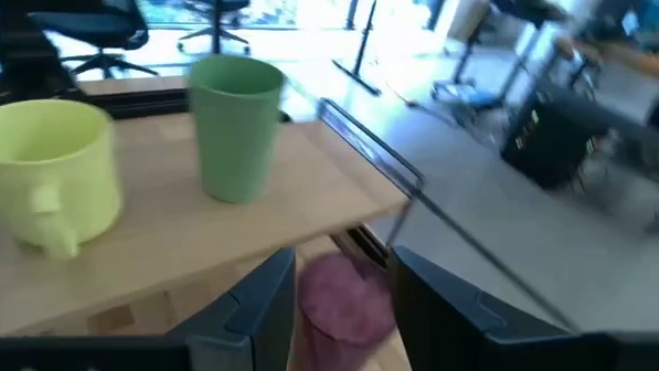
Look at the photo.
If the wrist camera were rolled a half turn about its viewing axis before the shot, which side of the yellow mug would the green cup appear on, right or left?
left
Would the yellow mug get closer to the centre if the camera's view shifted right?
no
In the camera image, which way should you not move to go from the handle toward the green cup, right or left?
left
To set a sponge in the same half of the image as the handle, should the robot put it in the left or right half?
left
